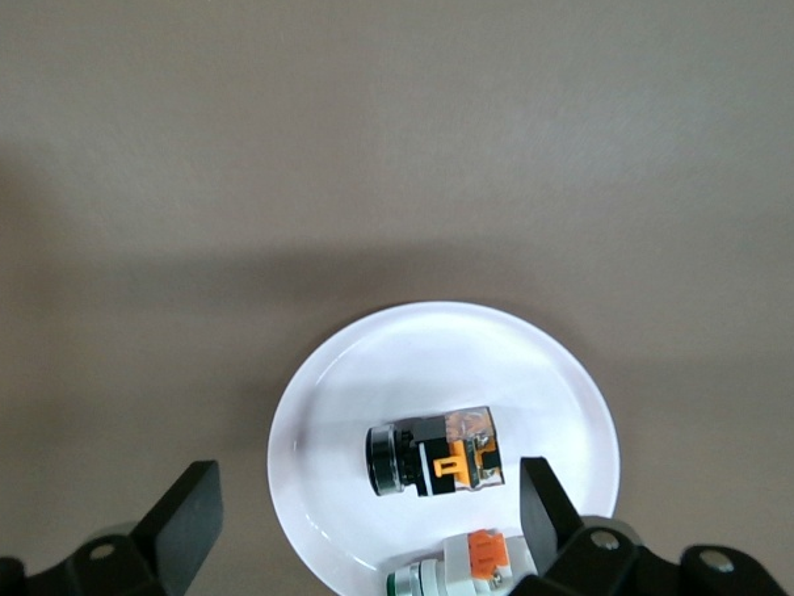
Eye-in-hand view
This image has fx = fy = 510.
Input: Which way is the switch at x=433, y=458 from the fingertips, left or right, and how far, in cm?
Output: My estimate is 2.7 cm to the right.
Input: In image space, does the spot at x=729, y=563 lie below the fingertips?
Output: Yes.
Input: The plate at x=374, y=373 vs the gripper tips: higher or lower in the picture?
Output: The plate at x=374, y=373 is higher in the picture.
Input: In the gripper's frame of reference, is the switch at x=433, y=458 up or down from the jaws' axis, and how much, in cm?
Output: Move the gripper 3.6 cm down.
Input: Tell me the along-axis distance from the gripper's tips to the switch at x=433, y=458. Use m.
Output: Around 0.081 m to go.
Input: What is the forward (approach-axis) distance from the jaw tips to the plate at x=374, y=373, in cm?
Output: Estimated 11.1 cm.
